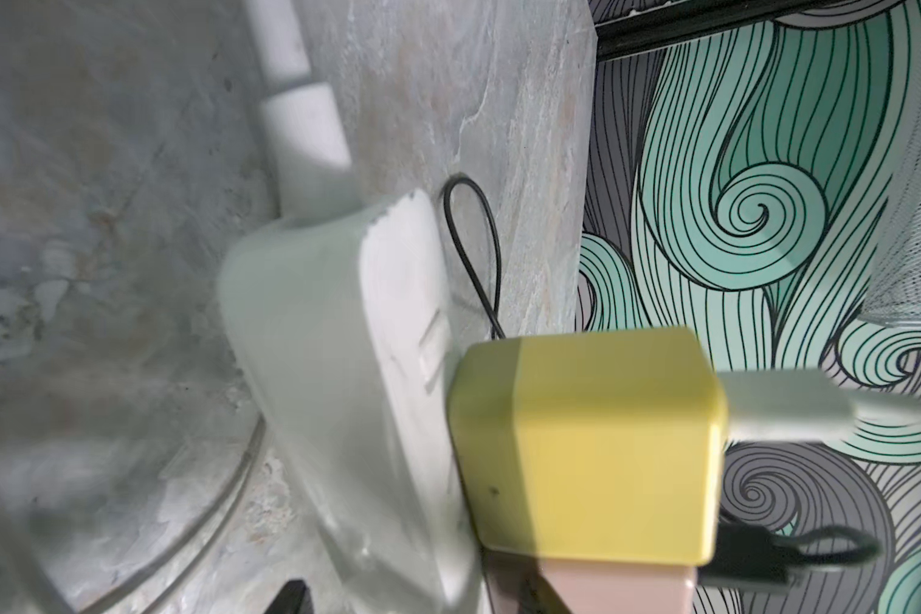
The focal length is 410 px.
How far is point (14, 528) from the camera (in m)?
0.085
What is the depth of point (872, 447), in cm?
45.9
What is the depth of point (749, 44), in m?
0.478
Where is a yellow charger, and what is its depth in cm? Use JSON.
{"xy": [588, 422], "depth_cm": 7.3}
